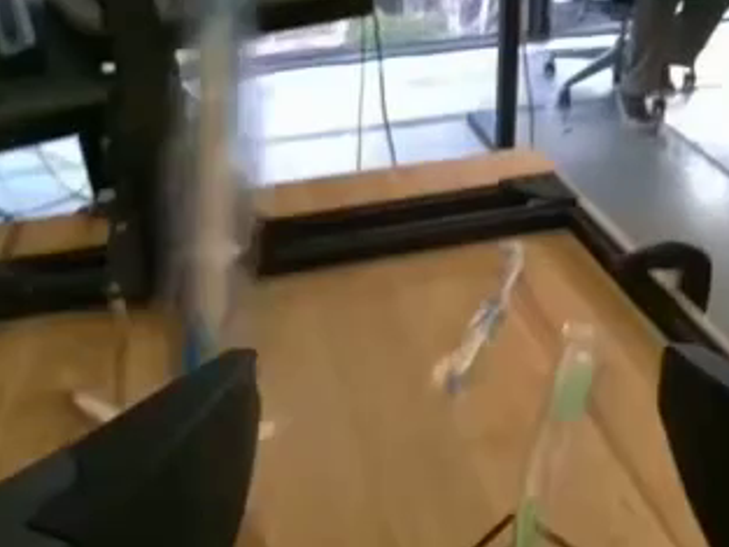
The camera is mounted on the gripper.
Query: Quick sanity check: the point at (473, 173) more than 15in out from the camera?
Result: yes
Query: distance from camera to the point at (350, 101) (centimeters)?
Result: 331.8cm
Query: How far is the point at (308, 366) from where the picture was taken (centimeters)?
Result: 57.6cm
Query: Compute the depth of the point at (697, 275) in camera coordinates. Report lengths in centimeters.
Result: 61.7cm
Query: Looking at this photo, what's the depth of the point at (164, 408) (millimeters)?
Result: 85mm
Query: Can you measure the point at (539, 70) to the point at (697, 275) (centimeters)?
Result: 307.3cm
